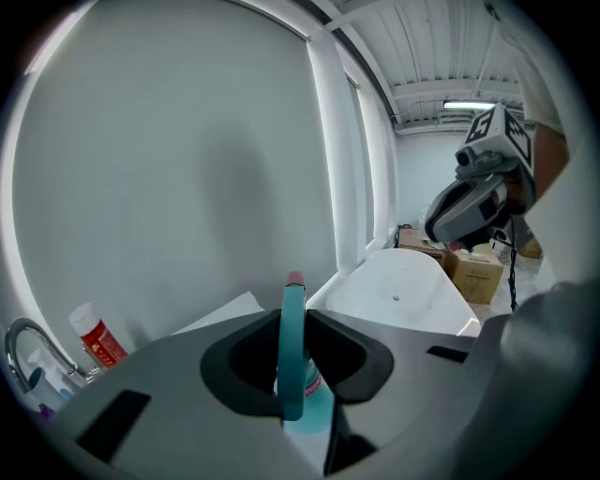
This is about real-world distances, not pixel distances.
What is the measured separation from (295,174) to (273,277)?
1.801ft

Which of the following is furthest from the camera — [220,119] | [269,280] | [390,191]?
[390,191]

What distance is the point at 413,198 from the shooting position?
2635 mm

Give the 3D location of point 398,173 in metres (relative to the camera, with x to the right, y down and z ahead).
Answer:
(2.230, -1.489, 2.619)

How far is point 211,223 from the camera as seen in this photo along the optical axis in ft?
1.46

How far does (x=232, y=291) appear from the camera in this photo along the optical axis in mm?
525

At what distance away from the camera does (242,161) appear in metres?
0.50

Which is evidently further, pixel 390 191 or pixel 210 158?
pixel 390 191

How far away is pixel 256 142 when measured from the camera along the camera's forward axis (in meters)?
0.53

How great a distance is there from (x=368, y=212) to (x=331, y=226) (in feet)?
2.70

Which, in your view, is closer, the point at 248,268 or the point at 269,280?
the point at 248,268

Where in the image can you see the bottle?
(292, 361)

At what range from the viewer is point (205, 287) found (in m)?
0.45

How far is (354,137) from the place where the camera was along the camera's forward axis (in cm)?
83.9

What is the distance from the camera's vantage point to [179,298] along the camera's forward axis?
0.38 metres

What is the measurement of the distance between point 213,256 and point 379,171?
1.96 meters

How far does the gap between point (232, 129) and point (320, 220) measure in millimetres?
691

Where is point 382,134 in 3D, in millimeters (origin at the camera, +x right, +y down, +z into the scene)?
(1051, -1346, 1399)
